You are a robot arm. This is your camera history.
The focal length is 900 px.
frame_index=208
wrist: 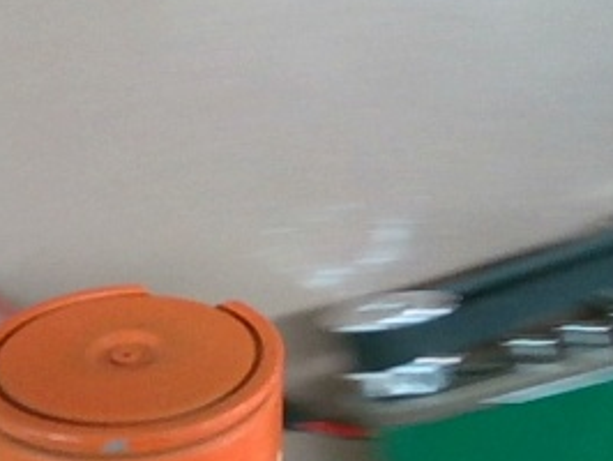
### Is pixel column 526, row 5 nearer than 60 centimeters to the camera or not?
Yep

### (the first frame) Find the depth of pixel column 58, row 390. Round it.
11 centimeters

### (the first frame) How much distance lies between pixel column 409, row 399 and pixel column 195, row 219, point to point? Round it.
9 centimeters

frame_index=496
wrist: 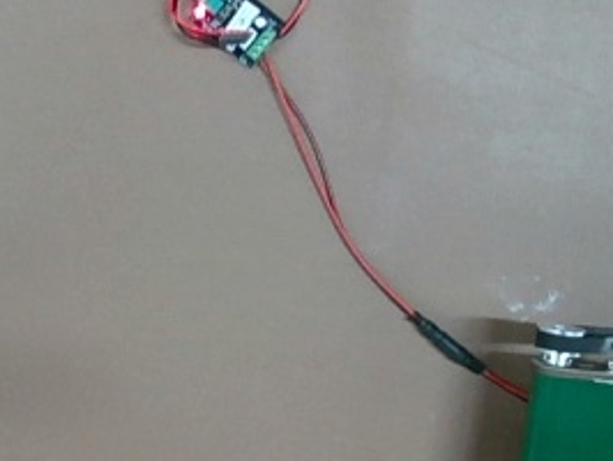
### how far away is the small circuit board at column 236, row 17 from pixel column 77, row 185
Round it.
14 centimeters

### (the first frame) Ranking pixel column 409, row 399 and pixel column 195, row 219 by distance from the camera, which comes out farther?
Pixel column 195, row 219

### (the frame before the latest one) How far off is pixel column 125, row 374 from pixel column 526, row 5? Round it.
21 centimeters

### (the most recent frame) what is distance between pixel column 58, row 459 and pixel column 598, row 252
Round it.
38 centimeters

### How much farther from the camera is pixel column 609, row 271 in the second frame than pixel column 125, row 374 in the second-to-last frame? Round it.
49 centimeters

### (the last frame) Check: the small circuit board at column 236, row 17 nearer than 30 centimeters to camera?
Nope

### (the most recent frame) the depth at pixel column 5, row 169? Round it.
54 centimeters

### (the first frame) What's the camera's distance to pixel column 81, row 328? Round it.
13 centimeters

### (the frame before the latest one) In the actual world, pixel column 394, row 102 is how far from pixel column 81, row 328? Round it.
18 centimeters

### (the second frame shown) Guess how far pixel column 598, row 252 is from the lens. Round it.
60 centimeters

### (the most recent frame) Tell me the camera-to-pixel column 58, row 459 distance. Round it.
57 centimeters

